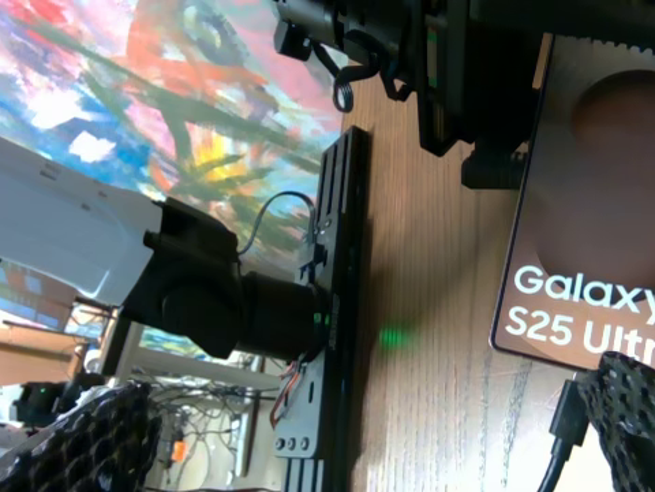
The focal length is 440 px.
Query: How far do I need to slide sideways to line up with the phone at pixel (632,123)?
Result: To line the gripper up with the phone, it needs to move 0.117 metres right.
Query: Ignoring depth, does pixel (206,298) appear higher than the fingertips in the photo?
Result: Yes.
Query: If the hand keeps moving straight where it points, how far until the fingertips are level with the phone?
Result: In the pointing direction, the distance still to close between the jaws and the phone is 0.119 metres.
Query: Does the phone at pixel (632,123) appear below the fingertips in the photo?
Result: No.
